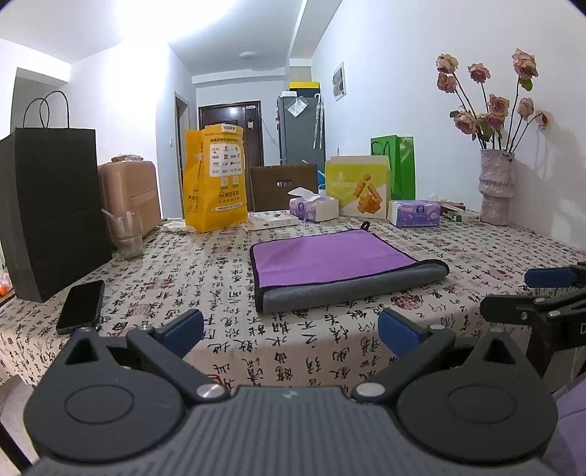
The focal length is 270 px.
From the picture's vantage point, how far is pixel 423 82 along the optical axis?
110.8 centimetres

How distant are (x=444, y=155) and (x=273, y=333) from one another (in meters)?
1.21

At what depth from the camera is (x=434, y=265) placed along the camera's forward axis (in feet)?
1.30

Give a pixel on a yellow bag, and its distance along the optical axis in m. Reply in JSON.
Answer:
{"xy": [214, 183], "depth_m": 0.743}

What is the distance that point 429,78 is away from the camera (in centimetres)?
105.2

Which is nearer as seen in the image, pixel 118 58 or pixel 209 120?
pixel 118 58

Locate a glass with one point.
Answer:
[126,234]

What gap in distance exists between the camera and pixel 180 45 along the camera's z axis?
2768mm

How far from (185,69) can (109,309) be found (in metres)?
4.61

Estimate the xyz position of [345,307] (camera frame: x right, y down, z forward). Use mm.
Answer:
(71, 82, 345)

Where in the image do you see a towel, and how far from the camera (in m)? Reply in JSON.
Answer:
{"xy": [337, 262], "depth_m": 0.486}

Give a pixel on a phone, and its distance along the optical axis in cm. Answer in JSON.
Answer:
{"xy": [81, 306], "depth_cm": 32.6}

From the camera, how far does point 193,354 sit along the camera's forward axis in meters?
0.27

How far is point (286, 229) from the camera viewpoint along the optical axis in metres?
0.76

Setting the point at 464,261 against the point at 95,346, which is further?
the point at 464,261

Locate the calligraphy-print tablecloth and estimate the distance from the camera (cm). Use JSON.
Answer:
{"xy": [227, 289], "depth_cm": 40.6}

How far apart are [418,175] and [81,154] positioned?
4.903 ft

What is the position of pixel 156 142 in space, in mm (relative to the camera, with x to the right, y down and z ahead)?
(-1515, -1142, 2672)

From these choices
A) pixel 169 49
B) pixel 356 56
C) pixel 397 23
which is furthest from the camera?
pixel 169 49

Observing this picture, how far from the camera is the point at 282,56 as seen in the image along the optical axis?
3637 mm

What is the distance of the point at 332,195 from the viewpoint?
89.7 centimetres

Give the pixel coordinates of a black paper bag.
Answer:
[51, 205]

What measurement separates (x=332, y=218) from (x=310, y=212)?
0.262ft
